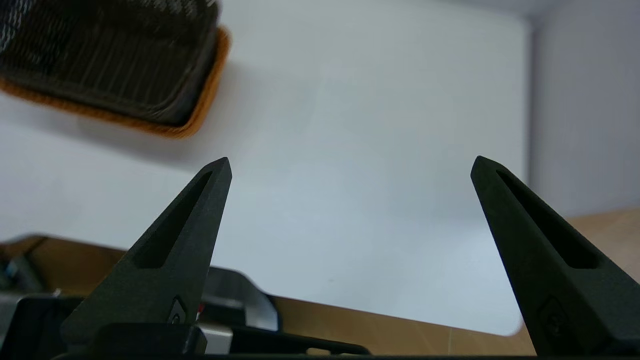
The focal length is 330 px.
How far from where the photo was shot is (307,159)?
0.582 m

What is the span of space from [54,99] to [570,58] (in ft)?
2.900

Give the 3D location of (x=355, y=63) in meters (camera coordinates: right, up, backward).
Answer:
(0.131, 0.261, -0.650)

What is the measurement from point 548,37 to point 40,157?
3.258 feet

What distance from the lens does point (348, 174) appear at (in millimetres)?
587

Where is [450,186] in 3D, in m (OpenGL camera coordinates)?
(0.309, 0.010, -0.612)

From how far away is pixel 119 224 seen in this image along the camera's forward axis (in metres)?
0.509

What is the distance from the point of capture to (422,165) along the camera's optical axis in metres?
0.619

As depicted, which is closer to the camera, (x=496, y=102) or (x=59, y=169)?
(x=59, y=169)

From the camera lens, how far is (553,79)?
0.588 m

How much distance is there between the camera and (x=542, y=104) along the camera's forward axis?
597 mm

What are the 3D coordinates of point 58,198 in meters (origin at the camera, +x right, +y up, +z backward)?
(-0.378, -0.012, -0.503)

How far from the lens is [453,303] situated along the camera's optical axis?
560mm

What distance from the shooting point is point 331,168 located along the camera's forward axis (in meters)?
0.584

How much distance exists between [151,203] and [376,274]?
0.398 m

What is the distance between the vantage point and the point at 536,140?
586 mm

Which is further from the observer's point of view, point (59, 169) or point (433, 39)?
point (433, 39)

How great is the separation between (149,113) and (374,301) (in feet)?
1.529

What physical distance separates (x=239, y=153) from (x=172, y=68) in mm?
199

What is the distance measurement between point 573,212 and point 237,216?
1.804 ft
